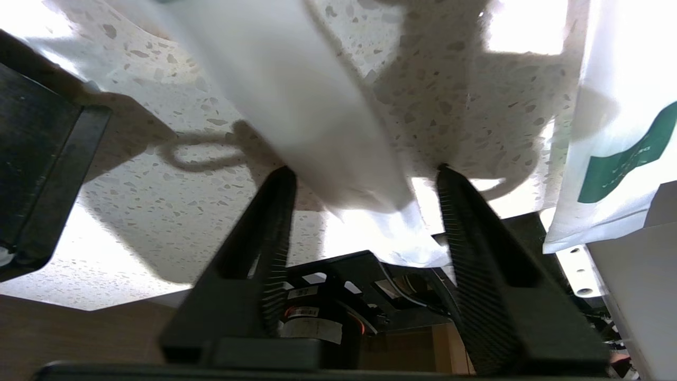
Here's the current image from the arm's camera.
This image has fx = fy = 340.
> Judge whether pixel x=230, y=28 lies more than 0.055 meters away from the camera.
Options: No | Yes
Yes
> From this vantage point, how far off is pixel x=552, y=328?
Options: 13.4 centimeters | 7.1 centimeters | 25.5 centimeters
7.1 centimeters
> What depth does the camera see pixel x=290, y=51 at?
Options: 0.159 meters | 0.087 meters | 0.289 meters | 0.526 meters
0.087 meters
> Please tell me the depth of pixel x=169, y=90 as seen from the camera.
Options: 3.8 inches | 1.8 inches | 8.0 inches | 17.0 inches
3.8 inches
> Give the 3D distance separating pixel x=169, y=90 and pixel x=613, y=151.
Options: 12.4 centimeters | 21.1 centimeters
12.4 centimeters
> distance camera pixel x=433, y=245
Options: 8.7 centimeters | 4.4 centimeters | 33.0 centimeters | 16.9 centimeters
16.9 centimeters
